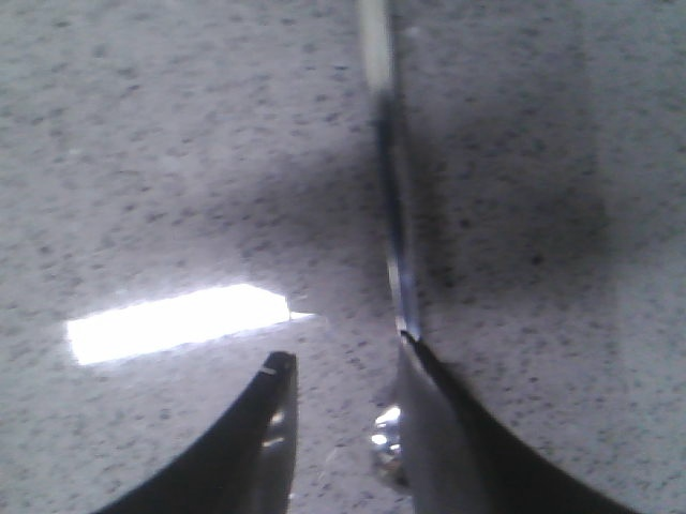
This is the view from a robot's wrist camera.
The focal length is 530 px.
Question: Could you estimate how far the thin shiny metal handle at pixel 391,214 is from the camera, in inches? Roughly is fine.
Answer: 7 in

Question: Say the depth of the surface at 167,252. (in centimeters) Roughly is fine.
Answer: 18 cm

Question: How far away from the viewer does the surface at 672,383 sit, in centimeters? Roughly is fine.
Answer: 18 cm

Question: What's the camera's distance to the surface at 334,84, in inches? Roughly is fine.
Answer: 7 in

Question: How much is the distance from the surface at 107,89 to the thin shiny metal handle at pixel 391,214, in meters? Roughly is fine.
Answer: 0.10 m

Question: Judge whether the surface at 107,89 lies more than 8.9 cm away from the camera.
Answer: yes

